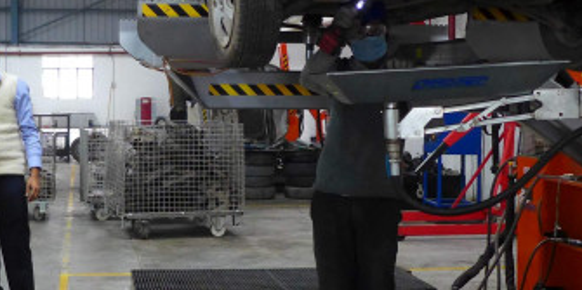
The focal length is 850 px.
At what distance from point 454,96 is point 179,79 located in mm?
1340

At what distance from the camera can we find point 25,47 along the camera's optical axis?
2219 centimetres

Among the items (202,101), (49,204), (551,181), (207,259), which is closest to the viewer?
(202,101)

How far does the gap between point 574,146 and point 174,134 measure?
512 cm

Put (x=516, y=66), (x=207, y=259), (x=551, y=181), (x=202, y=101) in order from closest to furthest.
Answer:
(x=516, y=66)
(x=202, y=101)
(x=551, y=181)
(x=207, y=259)

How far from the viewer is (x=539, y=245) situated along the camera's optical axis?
4.67m

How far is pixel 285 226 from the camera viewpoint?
9.23m

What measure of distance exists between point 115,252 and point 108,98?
52.9 ft

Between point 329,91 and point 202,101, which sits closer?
point 329,91

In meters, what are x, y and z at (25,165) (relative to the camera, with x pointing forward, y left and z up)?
(4.64, 1.49, -0.12)

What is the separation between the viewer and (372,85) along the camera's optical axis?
2821 mm

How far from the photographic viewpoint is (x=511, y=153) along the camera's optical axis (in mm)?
6395

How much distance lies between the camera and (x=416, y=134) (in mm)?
2899

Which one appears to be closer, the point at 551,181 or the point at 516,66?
the point at 516,66

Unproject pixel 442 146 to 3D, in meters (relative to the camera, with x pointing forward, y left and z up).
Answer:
(3.39, -0.57, 0.00)

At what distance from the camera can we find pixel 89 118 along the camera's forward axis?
73.8ft

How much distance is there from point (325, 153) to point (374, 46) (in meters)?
0.44

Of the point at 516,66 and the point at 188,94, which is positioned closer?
the point at 516,66

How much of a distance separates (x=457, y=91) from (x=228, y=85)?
1033mm

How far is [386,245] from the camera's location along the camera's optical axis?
10.2ft

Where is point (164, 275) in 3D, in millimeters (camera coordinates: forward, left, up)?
(5477, 822, -839)

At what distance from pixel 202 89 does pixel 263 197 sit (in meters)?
8.08

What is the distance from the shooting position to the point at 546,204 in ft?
15.3
